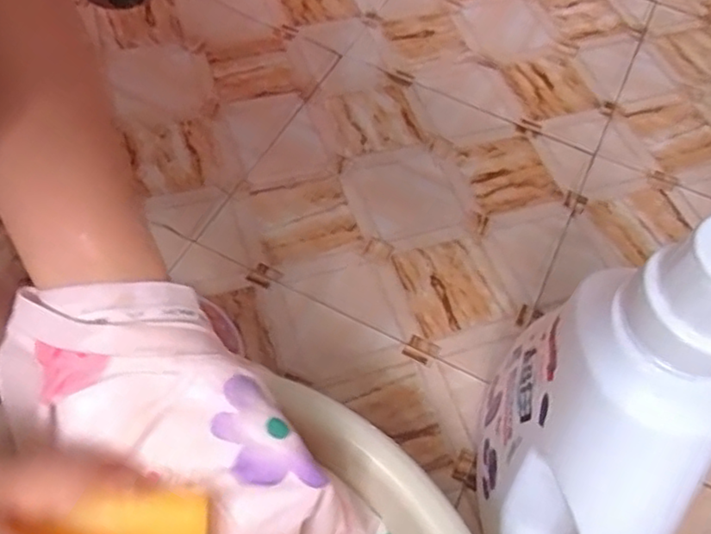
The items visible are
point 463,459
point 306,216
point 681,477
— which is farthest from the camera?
point 306,216

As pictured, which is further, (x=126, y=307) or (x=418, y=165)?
(x=418, y=165)

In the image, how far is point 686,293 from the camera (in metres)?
0.253

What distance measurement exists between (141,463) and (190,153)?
405 mm

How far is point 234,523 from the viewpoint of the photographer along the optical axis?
292mm

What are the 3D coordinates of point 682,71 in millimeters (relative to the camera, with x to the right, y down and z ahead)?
(387, -232, 755)

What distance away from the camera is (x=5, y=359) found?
31.3 cm

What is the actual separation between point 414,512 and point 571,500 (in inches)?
3.24

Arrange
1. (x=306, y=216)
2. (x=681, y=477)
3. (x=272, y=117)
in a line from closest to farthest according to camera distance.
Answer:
1. (x=681, y=477)
2. (x=306, y=216)
3. (x=272, y=117)

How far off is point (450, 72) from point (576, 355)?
49.1 cm

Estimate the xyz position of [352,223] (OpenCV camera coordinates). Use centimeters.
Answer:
(-0.2, -4.2, 60.5)

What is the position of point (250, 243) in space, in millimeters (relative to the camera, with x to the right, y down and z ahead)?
(-96, -21, 585)

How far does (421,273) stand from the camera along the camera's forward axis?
0.579 m

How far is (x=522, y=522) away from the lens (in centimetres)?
40.2

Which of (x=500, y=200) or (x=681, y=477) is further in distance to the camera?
(x=500, y=200)

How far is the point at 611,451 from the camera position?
0.988 feet

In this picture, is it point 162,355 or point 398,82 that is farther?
point 398,82

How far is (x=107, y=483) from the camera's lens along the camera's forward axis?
271 mm

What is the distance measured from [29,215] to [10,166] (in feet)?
0.077

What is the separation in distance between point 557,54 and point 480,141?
173 mm

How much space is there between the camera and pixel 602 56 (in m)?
0.757

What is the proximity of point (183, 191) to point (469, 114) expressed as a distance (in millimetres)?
315

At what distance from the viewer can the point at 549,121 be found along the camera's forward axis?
69.1 centimetres
